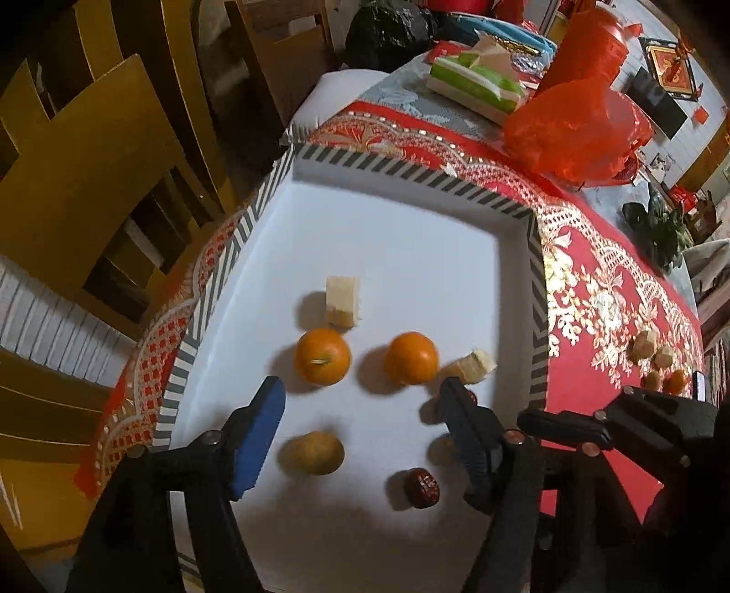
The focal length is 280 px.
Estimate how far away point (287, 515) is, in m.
0.14
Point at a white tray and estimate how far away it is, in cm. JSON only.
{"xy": [411, 237], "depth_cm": 22.2}
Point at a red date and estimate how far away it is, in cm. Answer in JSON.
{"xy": [422, 487], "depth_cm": 13.7}
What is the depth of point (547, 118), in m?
0.24
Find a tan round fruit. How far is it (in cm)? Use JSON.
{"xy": [315, 453], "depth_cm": 13.5}
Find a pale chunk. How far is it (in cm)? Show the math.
Pixel: (343, 301)
Endpoints: (342, 276), (342, 329)
Size in the image = 329 - 276 = 53 px
Actual size: about 3.3 cm
Depth = focal length * actual size / size in the image = 280 * 3.3 / 53 = 17.4 cm
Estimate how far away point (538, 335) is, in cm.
17.2
